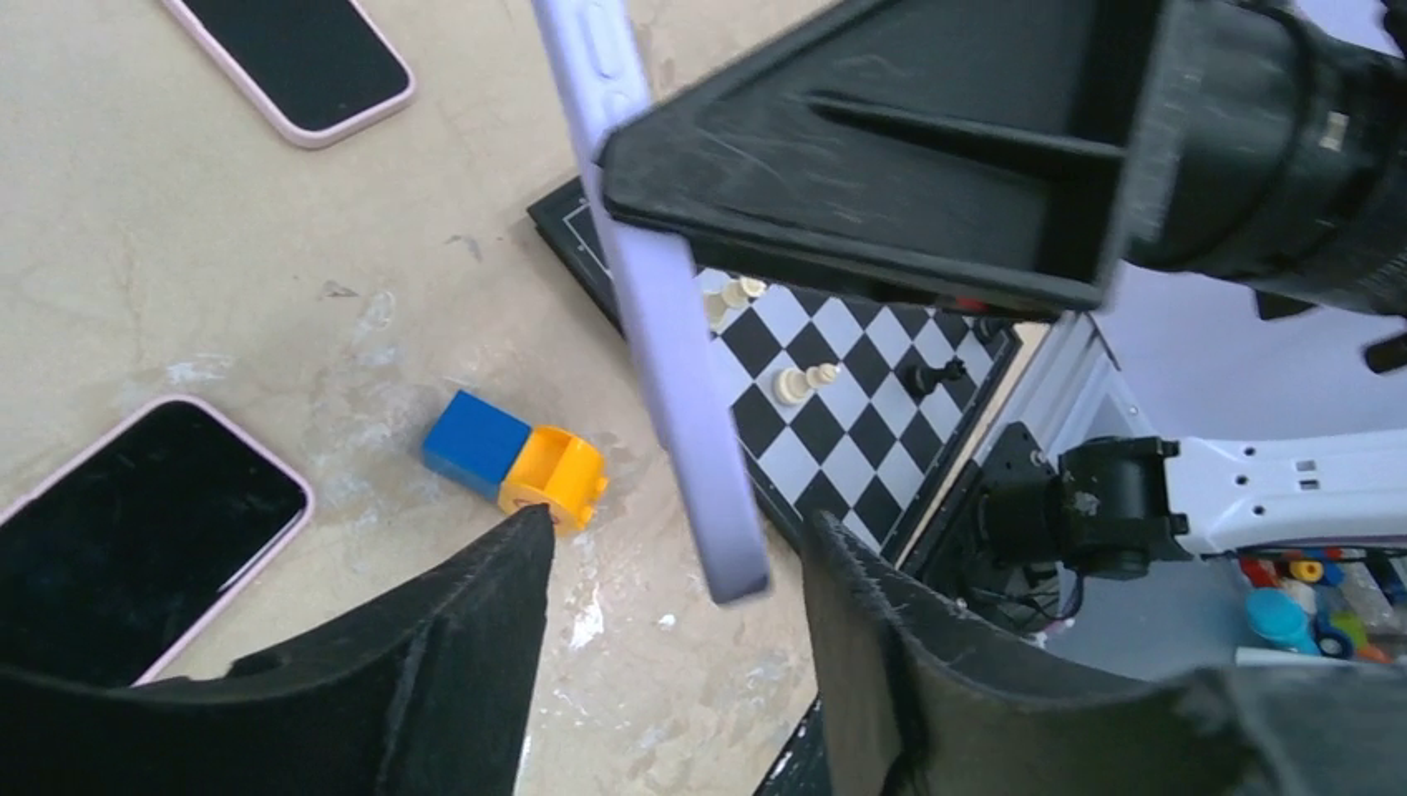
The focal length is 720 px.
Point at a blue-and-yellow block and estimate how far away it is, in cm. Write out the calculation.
Position in the image: (530, 465)
Edge pixels: (434, 423), (596, 500)
Apparent size = √((596 - 434)² + (500 - 423)²) = 179 px
Real size ≈ 8.0 cm
Depth = focal length · real size / apparent size = 720 · 8.0 / 179 = 32.2 cm
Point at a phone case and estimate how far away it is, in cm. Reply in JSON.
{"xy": [281, 539], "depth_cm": 29.2}
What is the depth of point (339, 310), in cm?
33.4
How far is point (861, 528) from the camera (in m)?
0.464
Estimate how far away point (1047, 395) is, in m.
0.651
